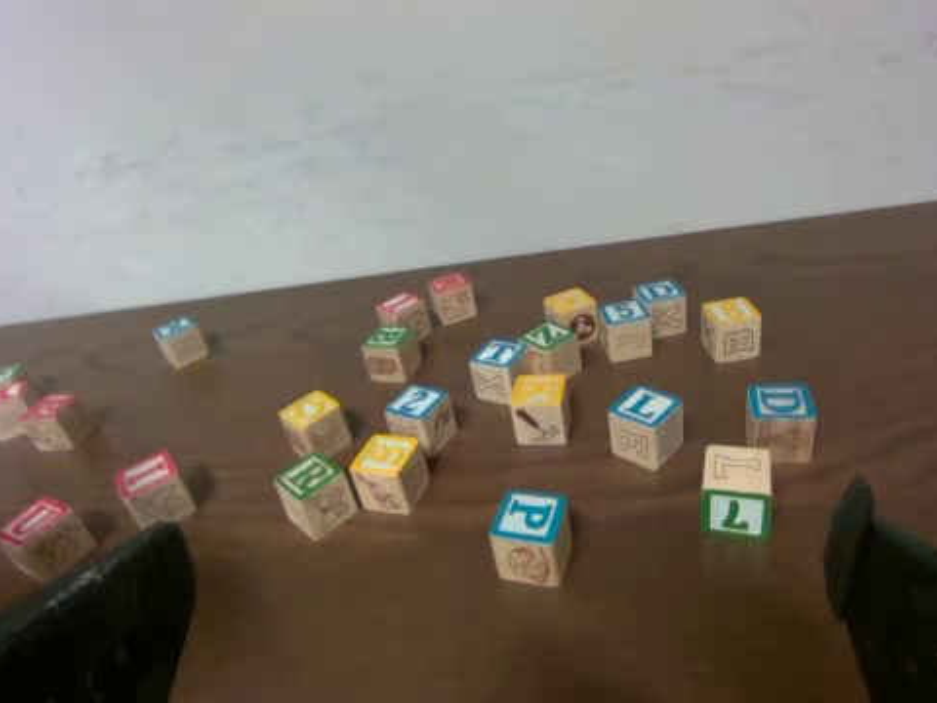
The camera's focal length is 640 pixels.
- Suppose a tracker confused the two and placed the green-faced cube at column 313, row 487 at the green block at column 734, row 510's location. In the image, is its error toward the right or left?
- right
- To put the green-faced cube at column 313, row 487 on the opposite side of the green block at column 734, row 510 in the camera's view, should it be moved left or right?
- right
